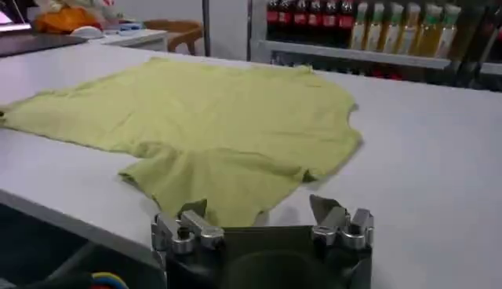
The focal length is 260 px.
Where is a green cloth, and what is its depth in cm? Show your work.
Position in the image: (229, 129)
Edge pixels: (26, 131), (351, 152)
Size in pixels = sqrt((351 - 26)^2 + (152 - 131)^2) = 326 px
Real size ≈ 43.1 cm
Distance = focal length * real size / size in pixels = 260 * 43.1 / 326 = 34.4 cm
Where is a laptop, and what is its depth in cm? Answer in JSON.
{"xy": [21, 40], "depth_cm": 85.4}
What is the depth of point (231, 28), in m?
2.003
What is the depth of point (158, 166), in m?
0.274
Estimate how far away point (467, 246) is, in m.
0.207
